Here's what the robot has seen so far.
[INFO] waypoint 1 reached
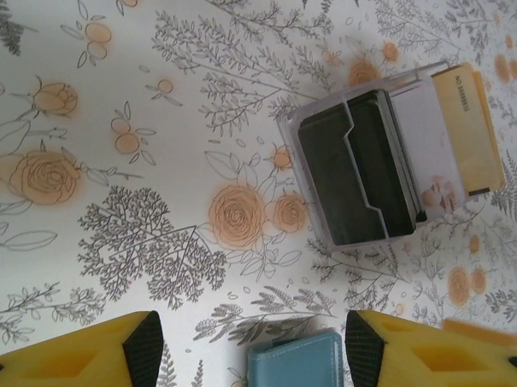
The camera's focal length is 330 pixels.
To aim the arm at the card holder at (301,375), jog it 3.1 cm to the right and 11.2 cm down.
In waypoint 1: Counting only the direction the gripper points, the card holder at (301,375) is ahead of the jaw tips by 6.8 cm.
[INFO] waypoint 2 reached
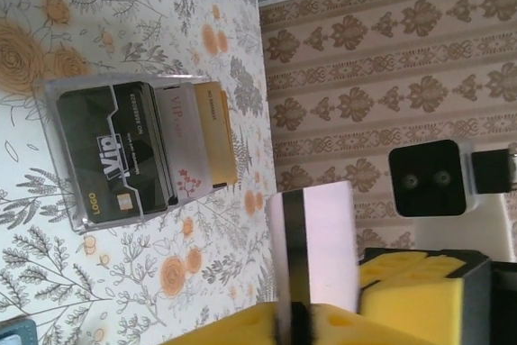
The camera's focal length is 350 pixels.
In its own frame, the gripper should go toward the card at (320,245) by 0.8 cm to the right and 1.5 cm up.
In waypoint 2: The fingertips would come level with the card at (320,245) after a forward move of 1.3 cm.
